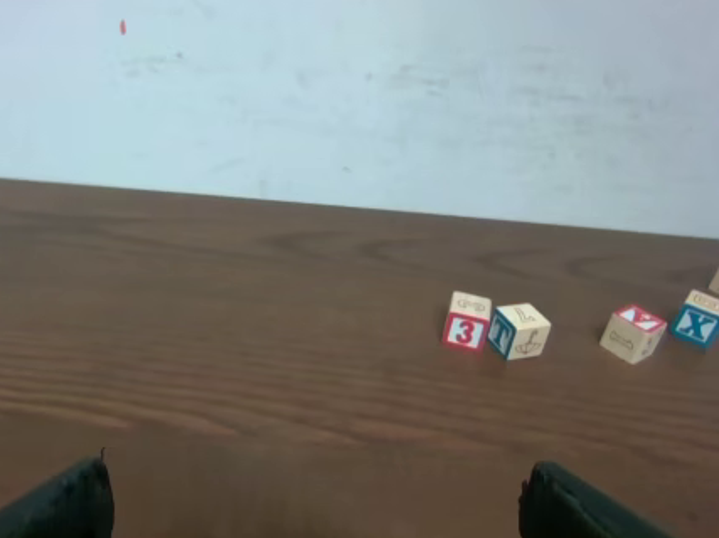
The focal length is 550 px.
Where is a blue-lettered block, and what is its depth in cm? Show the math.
Pixel: (703, 316)
Edge pixels: (689, 339), (711, 296)
Size in pixels = sqrt((711 - 689)^2 + (339 - 296)^2) = 48 px
Real size ≈ 3.9 cm
Depth = focal length * real size / size in pixels = 550 * 3.9 / 48 = 44.7 cm
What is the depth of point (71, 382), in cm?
34.9
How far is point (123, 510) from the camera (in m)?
0.275
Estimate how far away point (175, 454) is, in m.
0.307
